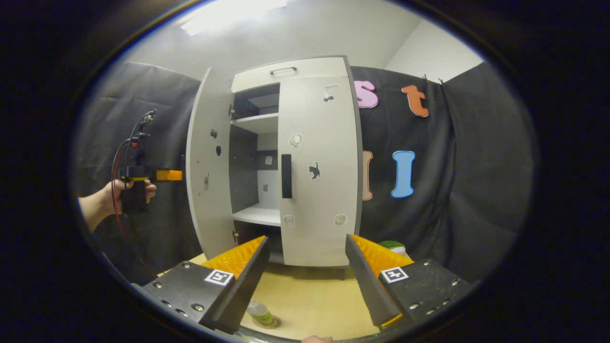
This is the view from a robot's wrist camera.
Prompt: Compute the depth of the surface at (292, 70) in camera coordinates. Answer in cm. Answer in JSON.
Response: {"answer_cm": 57.1}

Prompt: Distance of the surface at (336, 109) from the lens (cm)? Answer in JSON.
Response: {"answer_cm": 47.7}

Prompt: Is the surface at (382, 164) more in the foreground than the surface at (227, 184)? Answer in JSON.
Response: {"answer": false}

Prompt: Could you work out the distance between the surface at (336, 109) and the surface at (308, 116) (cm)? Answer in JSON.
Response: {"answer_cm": 10.0}

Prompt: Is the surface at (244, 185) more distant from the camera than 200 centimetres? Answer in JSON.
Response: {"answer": false}

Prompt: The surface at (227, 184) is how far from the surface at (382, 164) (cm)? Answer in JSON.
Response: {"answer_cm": 85.8}

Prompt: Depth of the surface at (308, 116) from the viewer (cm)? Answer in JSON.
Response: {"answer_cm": 49.2}

